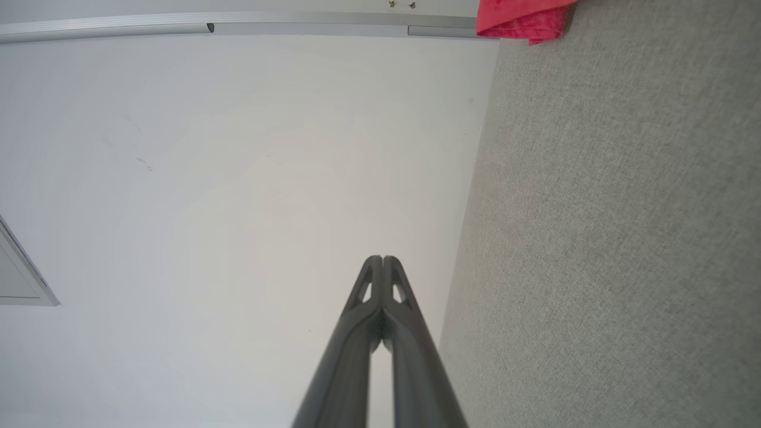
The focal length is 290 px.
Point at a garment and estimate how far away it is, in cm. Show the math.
Position in the image: (520, 18)
Endpoints: (476, 22), (565, 22)
Span in pixels = 565 - 476 = 89 px
Actual span ~ 6.5 cm
Distance from the camera = focal length * actual span / span in pixels = 290 * 6.5 / 89 = 21.2 cm
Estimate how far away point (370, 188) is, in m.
0.60
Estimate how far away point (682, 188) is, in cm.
11.6
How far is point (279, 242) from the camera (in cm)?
64.5
